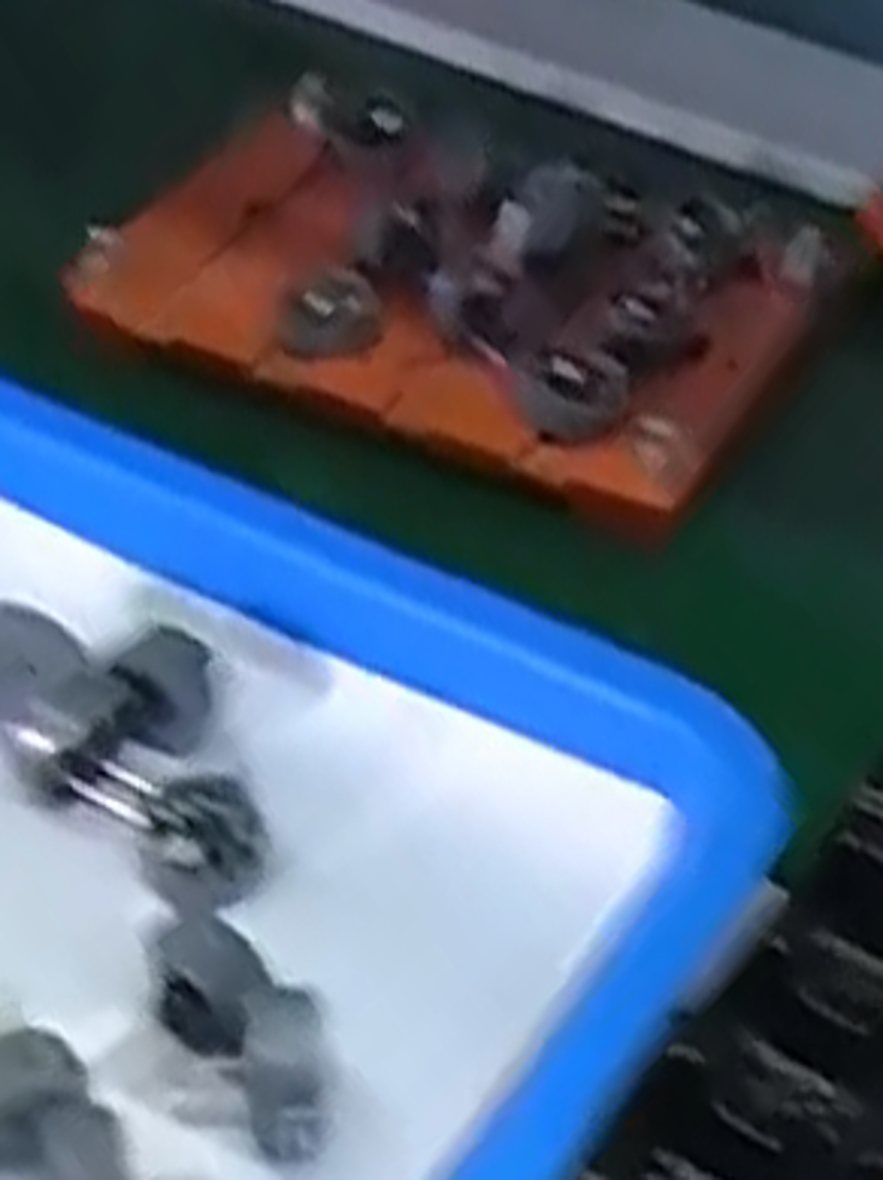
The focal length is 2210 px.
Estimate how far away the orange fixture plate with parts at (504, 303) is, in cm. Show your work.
Opposite edges: (91, 231), (711, 471)
Real size ≈ 19.8 cm
Size in pixels = √((711 − 91)² + (471 − 231)²) = 665 px
Depth = focal length × real size / size in pixels = 2210 × 19.8 / 665 = 65.8 cm
